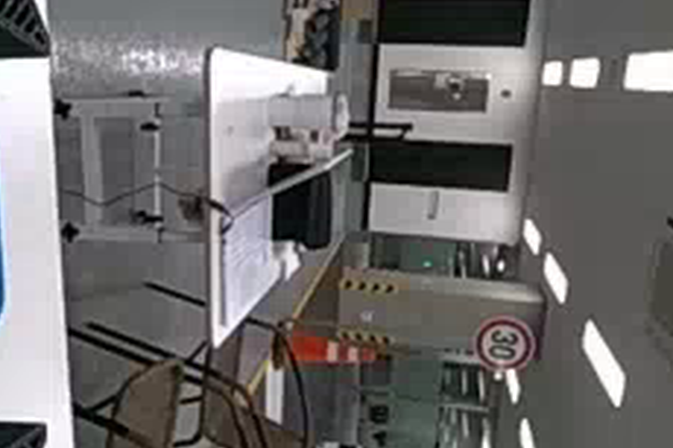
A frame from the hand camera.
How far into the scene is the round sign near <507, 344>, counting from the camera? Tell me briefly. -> The range from the camera to the round sign near <507, 344> is 5001 millimetres.
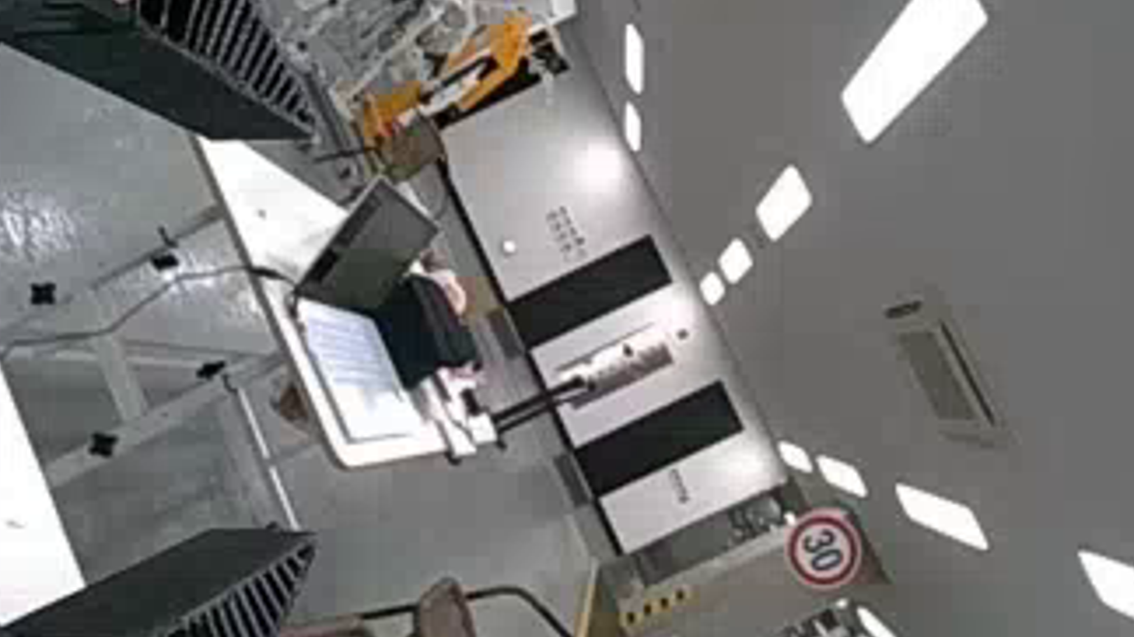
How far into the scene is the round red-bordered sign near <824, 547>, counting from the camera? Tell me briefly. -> The range from the camera to the round red-bordered sign near <824, 547> is 4695 millimetres.
